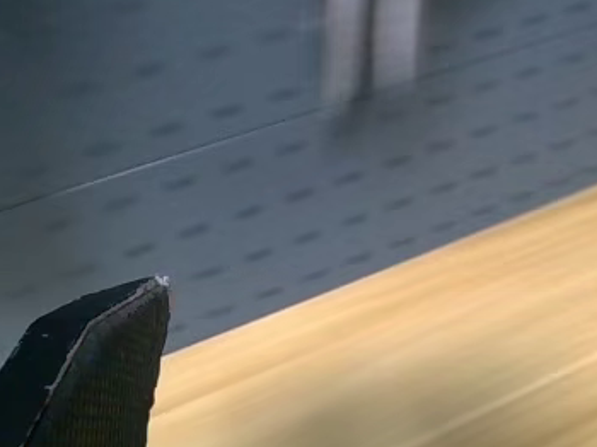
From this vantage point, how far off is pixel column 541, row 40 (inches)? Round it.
12 inches
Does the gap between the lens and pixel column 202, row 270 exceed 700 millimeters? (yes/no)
No
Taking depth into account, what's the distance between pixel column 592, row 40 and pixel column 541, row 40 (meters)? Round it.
0.03 meters
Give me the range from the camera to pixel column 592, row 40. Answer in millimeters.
316 millimeters
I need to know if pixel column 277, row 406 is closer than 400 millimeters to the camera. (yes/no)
Yes
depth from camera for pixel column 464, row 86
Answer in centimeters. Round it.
30 centimeters
